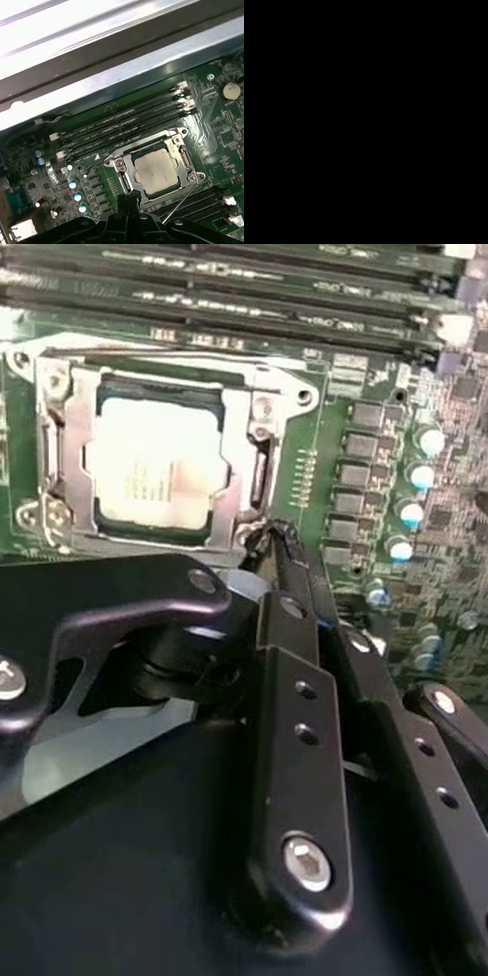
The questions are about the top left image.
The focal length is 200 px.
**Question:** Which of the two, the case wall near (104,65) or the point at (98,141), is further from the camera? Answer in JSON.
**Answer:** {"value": "point at (98,141)"}

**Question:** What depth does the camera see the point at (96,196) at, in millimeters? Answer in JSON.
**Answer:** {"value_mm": 224}

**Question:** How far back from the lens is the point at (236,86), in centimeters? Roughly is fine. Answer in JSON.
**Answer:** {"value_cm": 23}

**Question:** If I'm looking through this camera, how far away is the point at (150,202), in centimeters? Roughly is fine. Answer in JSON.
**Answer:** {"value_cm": 23}

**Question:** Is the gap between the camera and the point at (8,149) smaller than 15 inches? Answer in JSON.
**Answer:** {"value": true}

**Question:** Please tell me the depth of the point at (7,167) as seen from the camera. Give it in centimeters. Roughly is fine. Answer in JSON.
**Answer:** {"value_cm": 22}

